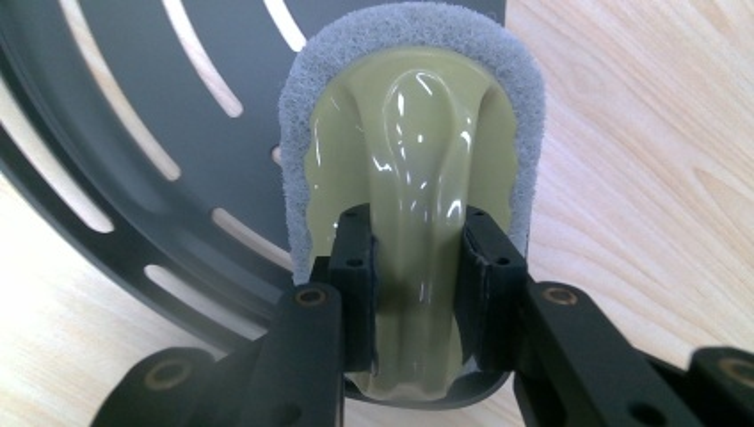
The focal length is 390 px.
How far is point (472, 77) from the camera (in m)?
0.090
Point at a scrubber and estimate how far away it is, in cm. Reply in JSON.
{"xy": [411, 100], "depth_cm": 8.7}
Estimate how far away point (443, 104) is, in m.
0.087
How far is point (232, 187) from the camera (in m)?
0.177
